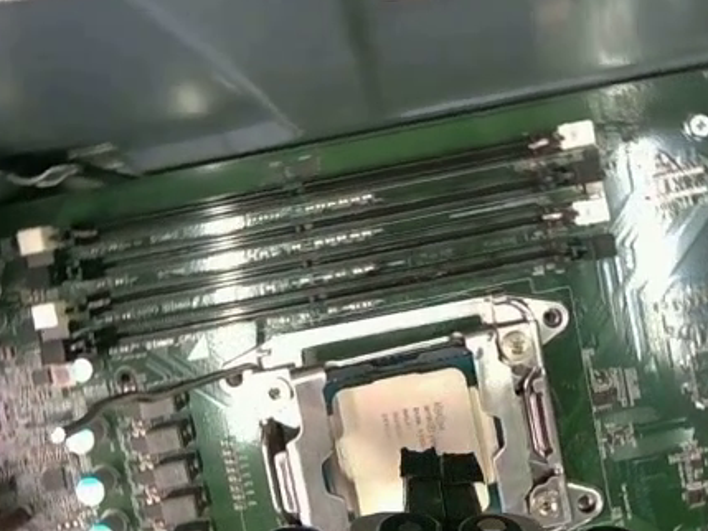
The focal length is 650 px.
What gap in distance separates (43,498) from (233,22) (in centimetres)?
17.4

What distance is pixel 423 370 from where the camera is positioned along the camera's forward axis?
186mm

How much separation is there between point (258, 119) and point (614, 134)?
102 millimetres

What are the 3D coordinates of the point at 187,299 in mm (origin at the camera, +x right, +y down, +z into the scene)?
(-49, 10, 196)

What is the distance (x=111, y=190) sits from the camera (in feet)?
0.64

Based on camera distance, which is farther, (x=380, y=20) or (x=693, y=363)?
(x=693, y=363)

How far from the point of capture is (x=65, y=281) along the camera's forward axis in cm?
18.4

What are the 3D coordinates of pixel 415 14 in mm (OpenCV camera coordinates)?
(9, -38, 96)

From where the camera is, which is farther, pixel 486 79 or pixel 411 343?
pixel 411 343

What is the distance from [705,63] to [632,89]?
2.2 cm

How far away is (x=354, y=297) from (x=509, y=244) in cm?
4.8

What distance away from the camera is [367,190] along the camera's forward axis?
0.620 ft

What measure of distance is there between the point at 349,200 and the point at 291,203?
17 mm

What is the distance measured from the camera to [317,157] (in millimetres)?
190

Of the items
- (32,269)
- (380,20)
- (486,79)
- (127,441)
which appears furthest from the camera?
(127,441)

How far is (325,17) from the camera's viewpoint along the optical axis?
9.0 centimetres

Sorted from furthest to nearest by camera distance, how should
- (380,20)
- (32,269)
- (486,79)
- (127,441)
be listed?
(127,441) > (32,269) > (486,79) > (380,20)

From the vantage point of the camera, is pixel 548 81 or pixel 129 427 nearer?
pixel 548 81

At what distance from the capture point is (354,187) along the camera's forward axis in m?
0.19

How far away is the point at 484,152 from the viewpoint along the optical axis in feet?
0.60

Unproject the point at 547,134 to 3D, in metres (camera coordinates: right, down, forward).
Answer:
(0.054, -0.037, 0.179)

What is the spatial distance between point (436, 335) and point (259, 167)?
0.07 meters

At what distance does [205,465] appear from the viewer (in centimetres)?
20.0
